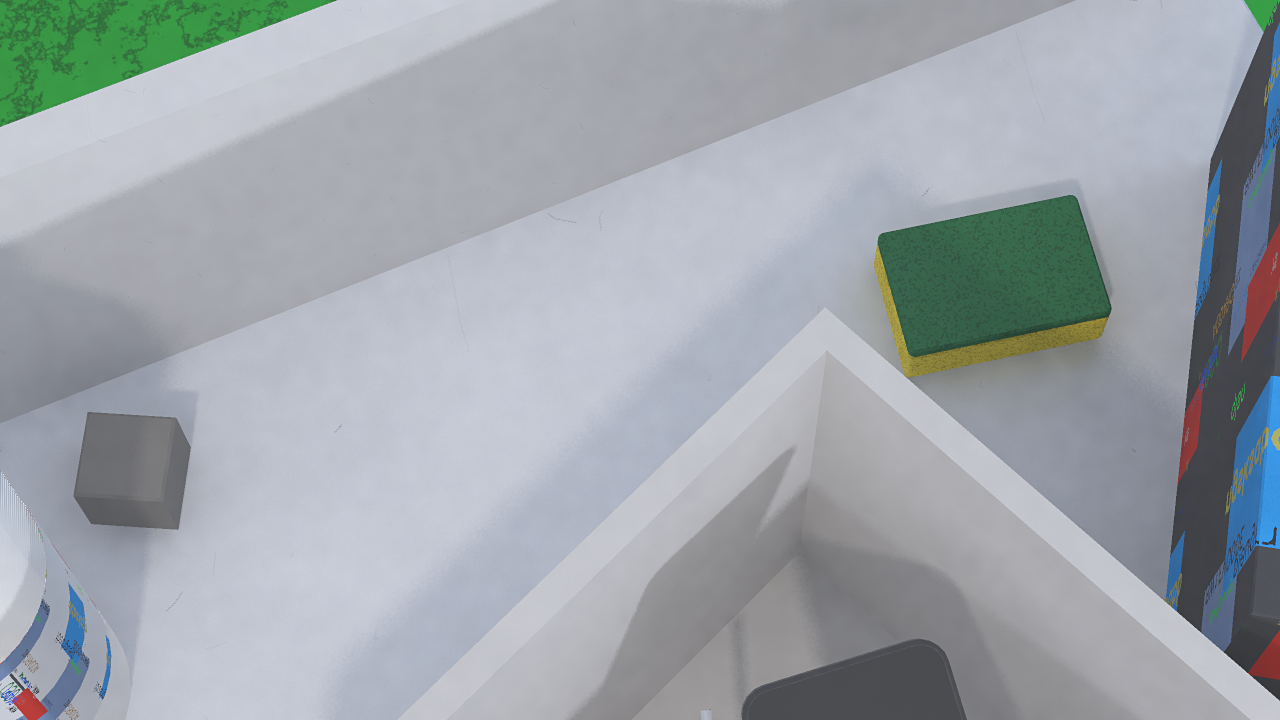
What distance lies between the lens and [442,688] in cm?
83.5

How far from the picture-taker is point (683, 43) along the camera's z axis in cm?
106.5

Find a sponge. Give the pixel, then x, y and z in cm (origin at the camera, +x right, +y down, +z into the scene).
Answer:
[991, 285], at (15.0, -3.2, 109.7)

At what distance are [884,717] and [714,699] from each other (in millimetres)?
189

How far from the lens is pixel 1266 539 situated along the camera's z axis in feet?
2.859

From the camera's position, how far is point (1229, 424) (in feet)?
3.192

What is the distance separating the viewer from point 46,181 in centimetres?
95.4

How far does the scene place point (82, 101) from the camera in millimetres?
950

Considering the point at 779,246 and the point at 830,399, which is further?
the point at 779,246

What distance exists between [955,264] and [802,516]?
142 millimetres

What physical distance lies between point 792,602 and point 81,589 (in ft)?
0.954

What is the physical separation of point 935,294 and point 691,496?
25.7 cm

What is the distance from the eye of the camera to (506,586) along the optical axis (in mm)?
1079

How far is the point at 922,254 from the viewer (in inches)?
43.45

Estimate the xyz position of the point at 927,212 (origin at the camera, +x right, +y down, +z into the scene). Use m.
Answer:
(0.128, -0.066, 1.144)

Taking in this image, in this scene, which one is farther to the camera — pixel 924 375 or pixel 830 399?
pixel 924 375

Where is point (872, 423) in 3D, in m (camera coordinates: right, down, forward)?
(0.081, 0.022, 0.898)

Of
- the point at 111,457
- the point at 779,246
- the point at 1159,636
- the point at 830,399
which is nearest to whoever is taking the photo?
the point at 1159,636
